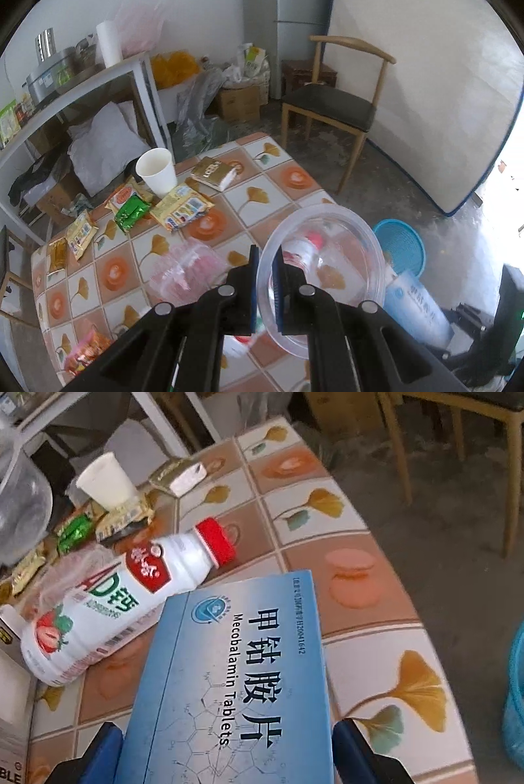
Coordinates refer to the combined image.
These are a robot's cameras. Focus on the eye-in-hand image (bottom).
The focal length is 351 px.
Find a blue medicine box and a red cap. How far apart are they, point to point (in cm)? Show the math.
Blue medicine box: pixel (239, 738), depth ≈ 10.6 cm
Red cap: pixel (215, 542), depth ≈ 26.8 cm
Offset across the image ≈ 10.8 cm
Depth offset = 26.8 - 10.6 = 16.2 cm
Distance = sqrt(offset across the image^2 + depth offset^2) = sqrt(10.8^2 + 16.2^2) = 19.5 cm
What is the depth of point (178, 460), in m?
0.445
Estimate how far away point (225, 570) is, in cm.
29.2
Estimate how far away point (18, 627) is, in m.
0.324
